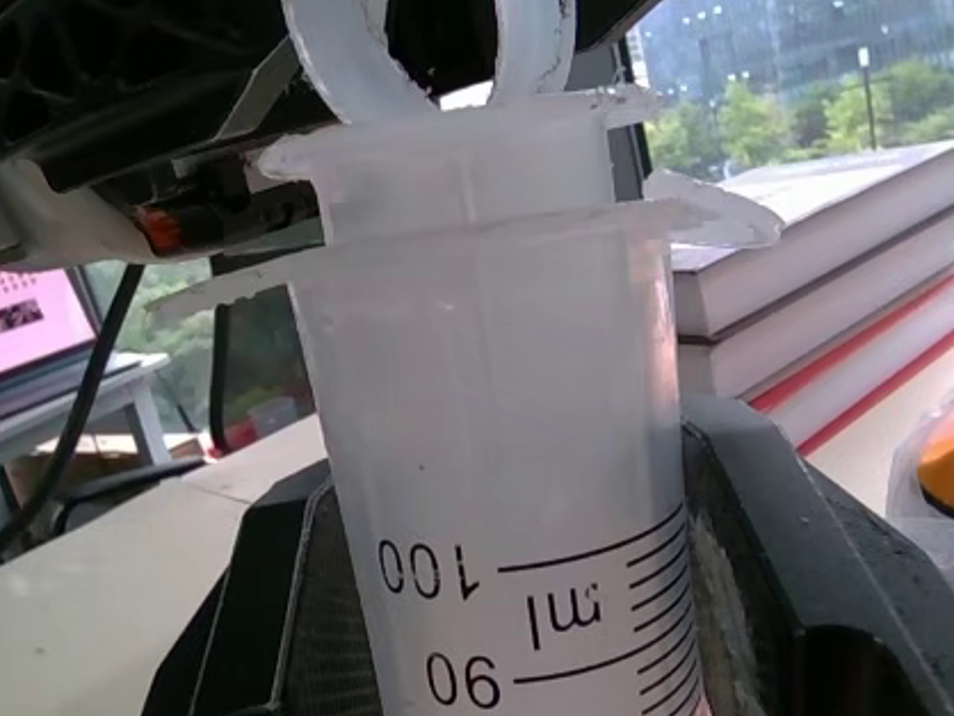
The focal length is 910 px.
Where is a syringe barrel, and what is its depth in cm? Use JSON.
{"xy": [491, 347], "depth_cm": 7.3}
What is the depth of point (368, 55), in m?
0.08
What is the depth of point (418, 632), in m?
0.08
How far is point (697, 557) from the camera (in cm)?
8.9
